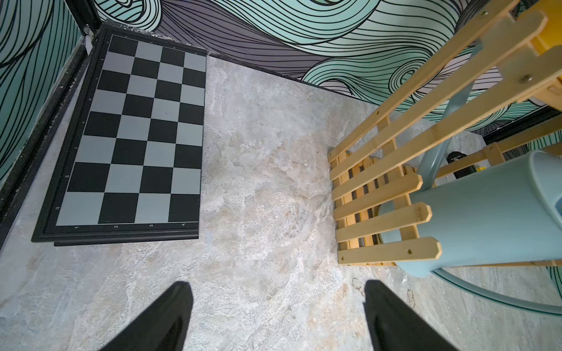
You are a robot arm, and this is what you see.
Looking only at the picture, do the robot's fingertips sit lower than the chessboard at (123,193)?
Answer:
Yes.
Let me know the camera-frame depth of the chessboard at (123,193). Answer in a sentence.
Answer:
From the viewpoint of this photo, the chessboard at (123,193) is 242 millimeters away.
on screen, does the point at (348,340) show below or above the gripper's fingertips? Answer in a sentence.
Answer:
The point at (348,340) appears below the gripper's fingertips in the photo.
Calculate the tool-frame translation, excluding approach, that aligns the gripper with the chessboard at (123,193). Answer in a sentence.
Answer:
The alignment correction needed for the chessboard at (123,193) in the gripper's own frame is 189 millimeters to the left and 36 millimeters down.
